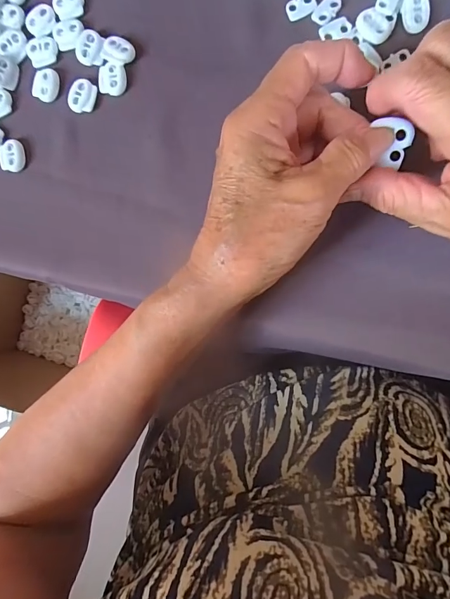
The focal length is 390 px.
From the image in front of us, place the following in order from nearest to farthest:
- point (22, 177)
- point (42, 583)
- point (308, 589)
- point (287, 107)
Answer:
1. point (308, 589)
2. point (287, 107)
3. point (42, 583)
4. point (22, 177)

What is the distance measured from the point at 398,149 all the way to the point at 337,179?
4.7 centimetres

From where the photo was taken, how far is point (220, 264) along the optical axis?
0.177 metres

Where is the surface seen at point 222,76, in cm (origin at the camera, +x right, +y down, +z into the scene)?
(-0.2, -14.7, 25.3)

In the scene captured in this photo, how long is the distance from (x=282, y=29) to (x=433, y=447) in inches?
11.06

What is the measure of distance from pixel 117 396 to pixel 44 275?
124 millimetres

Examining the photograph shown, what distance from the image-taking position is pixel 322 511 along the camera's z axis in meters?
0.204

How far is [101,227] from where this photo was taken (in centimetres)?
27.6

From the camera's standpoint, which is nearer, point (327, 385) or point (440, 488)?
point (440, 488)

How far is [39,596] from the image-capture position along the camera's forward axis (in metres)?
0.202

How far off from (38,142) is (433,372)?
31.5cm

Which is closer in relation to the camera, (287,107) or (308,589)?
(308,589)

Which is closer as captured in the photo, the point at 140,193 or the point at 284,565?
the point at 284,565

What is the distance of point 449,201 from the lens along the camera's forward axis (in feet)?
0.593

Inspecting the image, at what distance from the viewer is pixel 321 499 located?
0.208m

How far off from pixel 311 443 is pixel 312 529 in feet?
0.170

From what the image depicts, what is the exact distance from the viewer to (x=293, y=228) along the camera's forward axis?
0.172 meters

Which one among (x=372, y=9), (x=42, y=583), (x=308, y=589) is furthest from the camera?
(x=372, y=9)

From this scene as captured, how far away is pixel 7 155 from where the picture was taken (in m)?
0.276

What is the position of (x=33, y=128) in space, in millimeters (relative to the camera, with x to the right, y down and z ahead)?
(-139, -125, 280)

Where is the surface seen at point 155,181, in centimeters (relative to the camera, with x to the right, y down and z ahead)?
(-4.7, -8.1, 26.3)

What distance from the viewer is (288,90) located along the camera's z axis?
0.587 feet
